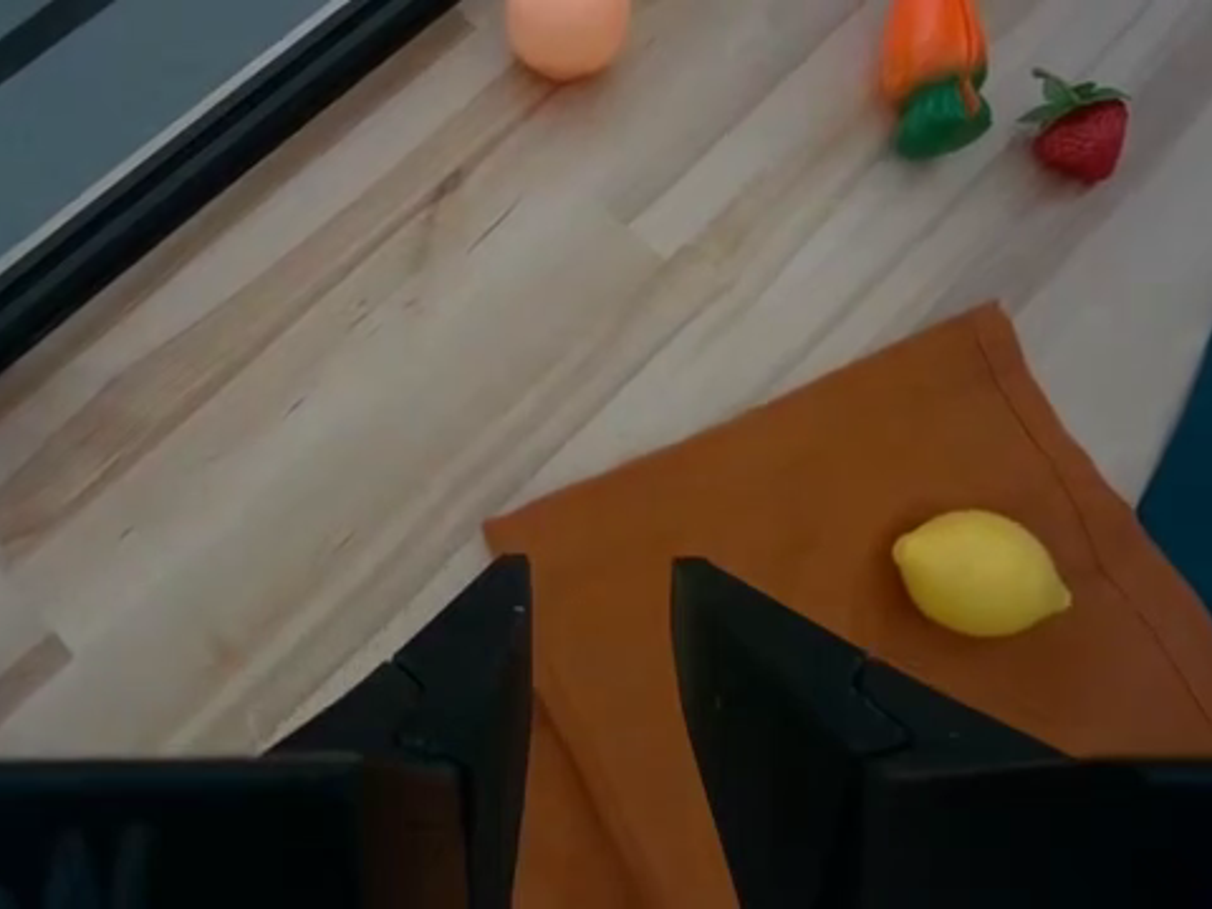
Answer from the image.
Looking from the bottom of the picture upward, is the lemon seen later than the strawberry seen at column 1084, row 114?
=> no
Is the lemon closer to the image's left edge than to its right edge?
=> no
